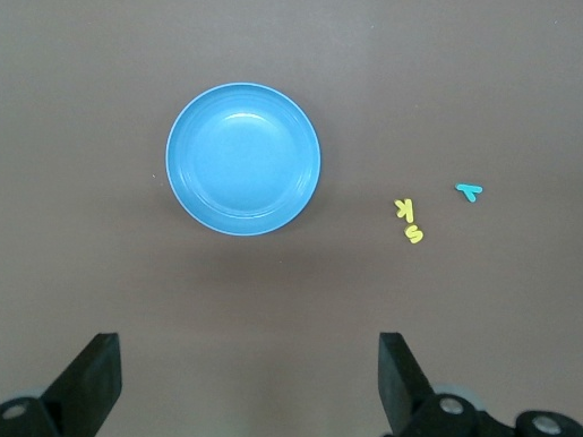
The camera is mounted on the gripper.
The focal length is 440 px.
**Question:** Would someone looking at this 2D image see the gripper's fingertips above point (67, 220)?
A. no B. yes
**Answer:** A

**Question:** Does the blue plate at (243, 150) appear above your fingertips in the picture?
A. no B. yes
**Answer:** B

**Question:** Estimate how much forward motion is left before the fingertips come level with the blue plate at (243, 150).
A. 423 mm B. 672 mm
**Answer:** A

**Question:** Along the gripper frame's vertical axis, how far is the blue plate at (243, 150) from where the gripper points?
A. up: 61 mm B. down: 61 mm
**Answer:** A

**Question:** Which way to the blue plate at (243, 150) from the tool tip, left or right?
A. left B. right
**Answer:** A

